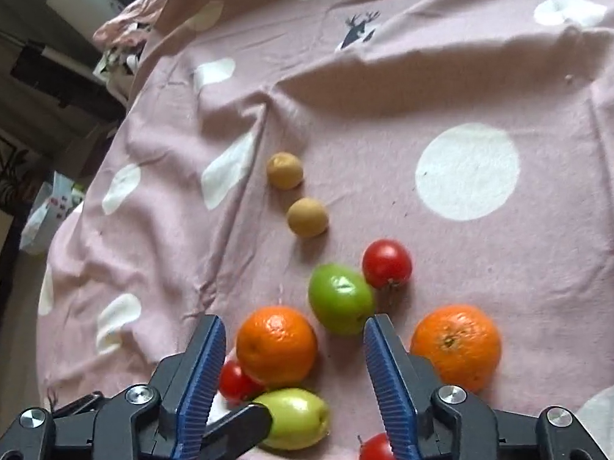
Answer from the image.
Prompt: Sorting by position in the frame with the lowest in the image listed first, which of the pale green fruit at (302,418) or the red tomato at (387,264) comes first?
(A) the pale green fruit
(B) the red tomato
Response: A

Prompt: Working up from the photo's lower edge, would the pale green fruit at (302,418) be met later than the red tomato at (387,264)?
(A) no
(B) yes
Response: A

